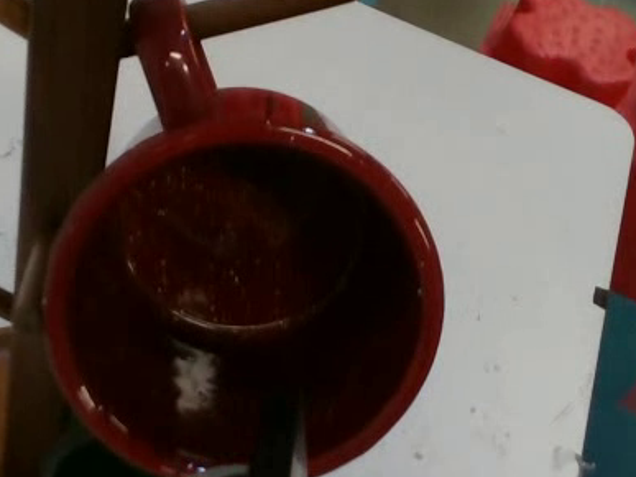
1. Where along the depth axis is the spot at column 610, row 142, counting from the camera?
about 70.9 centimeters
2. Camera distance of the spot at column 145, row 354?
about 28.8 centimeters
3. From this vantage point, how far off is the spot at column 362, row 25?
about 72.9 centimeters
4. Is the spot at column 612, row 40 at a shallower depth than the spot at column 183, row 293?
no
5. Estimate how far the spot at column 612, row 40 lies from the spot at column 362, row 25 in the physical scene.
about 26.1 centimeters
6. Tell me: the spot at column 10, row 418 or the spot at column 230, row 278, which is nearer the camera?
the spot at column 230, row 278
